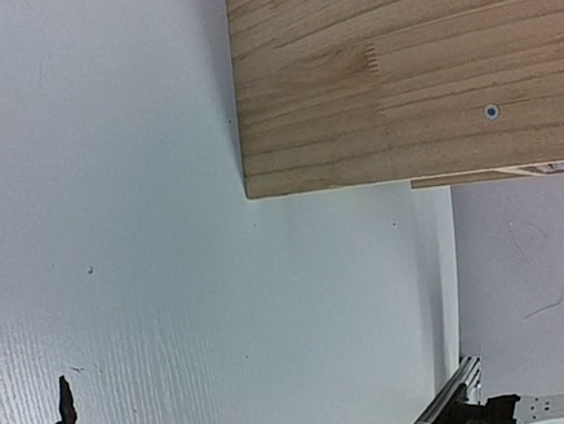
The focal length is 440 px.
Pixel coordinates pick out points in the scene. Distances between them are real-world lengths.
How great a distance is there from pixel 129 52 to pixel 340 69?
153 mm

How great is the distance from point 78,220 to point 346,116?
0.20 meters

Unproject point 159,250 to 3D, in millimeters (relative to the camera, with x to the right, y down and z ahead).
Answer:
(-86, 26, 299)

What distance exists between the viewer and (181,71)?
32.7 cm

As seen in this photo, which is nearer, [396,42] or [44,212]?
[44,212]

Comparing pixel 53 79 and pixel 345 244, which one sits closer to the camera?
pixel 53 79

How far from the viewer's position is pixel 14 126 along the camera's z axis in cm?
22.1

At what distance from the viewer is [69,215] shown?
24.6 centimetres

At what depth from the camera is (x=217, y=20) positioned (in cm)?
36.5

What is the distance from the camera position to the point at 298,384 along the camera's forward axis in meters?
0.41

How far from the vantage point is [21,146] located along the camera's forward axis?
0.22 m

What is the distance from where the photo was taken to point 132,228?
282 millimetres

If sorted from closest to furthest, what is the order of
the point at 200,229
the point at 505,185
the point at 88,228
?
the point at 88,228 → the point at 200,229 → the point at 505,185

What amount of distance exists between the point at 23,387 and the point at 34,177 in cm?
12.2

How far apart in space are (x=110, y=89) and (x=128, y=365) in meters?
0.18

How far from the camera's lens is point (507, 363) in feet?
2.77

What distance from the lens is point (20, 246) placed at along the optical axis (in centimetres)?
21.9

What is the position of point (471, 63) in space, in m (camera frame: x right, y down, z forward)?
(0.120, -0.094, 0.251)

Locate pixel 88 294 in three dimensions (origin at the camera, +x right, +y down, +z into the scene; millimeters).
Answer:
(-120, 50, 251)

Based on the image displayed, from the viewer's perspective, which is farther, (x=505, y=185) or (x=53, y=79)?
(x=505, y=185)

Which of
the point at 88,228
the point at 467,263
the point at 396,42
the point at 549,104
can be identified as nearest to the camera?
the point at 549,104

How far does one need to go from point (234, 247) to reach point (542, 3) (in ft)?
0.95

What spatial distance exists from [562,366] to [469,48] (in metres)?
0.83
